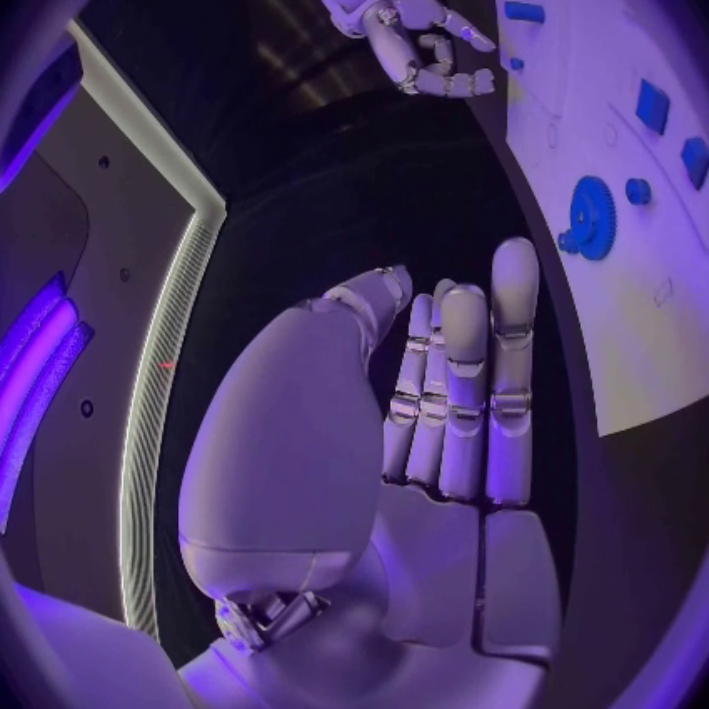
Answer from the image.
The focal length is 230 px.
(1) For this image, is the lit strip located at (164, 352) less than 500 mm away from the camera?
Solution: no
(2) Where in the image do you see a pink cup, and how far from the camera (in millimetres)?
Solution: I don't see a pink cup.
(3) Is pixel (309, 192) at less than 2000 mm from the camera?
Solution: yes
(4) Camera-wise, pixel (444, 256) or pixel (311, 209), which is closer?
Solution: pixel (444, 256)
